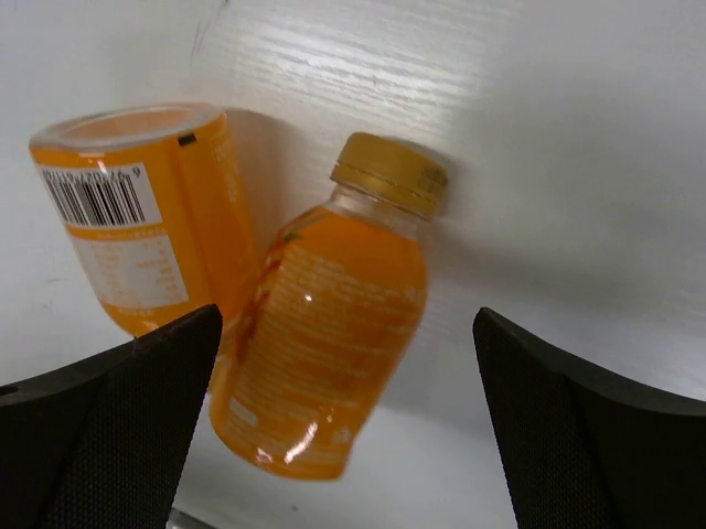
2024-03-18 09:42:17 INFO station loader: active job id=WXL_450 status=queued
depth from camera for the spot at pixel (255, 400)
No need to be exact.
Approx. 5 inches.
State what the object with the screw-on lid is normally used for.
Holding a drink
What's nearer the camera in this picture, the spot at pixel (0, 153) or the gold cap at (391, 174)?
The gold cap at (391, 174).
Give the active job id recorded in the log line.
WXL_450
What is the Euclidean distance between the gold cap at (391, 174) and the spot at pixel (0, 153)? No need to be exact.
Approx. 8 inches.
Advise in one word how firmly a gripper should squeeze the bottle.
Gently
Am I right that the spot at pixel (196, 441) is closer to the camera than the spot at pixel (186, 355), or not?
Nope.
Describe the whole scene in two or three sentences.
An orange-labelled bottle with a gold cap lies on a white surface beside an orange cylindrical container that has a barcode on it. Two dark gripper fingers reach in from the lower left and lower right, on either side of the bottle.
